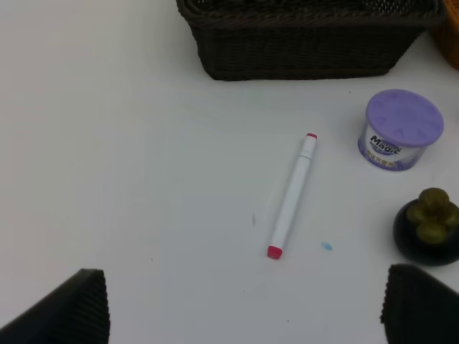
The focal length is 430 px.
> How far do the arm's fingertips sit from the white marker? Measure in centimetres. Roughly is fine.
43 centimetres
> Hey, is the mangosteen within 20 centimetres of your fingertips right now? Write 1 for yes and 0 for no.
0
